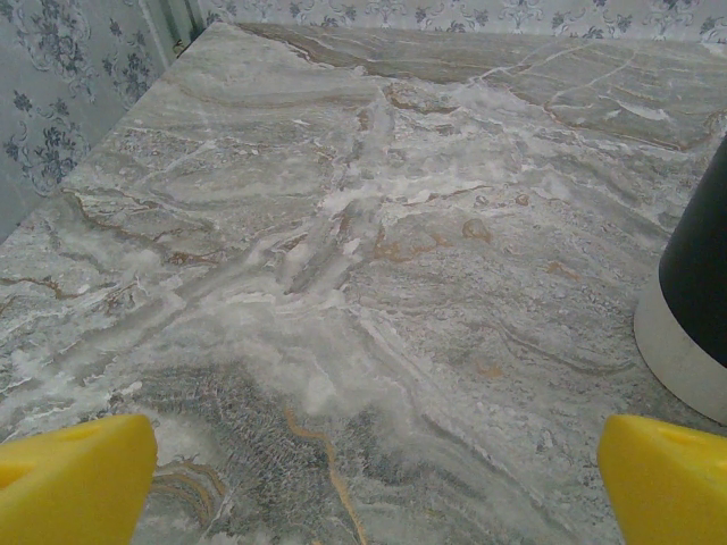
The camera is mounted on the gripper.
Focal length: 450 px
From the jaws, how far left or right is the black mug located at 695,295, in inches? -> 3.9 in right, more or less.
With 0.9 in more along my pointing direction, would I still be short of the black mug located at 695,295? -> Yes.
